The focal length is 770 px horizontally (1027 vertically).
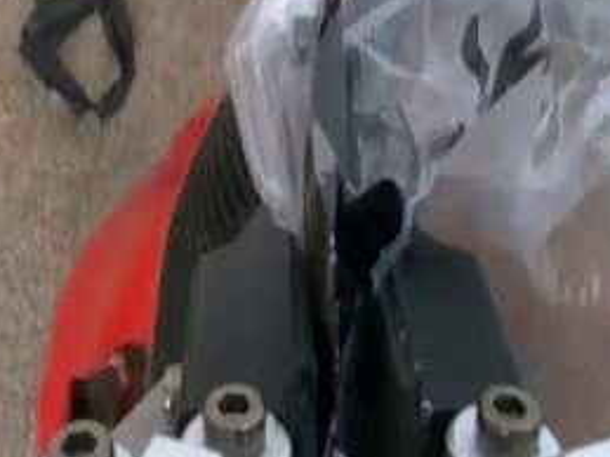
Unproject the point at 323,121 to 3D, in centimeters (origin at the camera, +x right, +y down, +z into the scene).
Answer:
(0.3, -1.1, 10.9)

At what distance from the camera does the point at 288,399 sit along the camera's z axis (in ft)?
0.316

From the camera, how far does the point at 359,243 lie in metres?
0.114

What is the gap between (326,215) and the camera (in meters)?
0.112

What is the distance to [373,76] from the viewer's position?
0.355 feet

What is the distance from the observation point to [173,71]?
0.451 meters

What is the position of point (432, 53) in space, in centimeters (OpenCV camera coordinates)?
(1.8, -1.9, 11.0)

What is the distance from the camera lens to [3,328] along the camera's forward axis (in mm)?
387

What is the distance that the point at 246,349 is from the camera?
102 mm

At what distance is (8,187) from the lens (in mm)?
401

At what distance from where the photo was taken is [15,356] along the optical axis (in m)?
0.387

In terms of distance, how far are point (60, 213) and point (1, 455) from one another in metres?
0.100

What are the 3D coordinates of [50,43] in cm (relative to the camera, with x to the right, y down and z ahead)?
(-14.1, -7.7, 41.8)
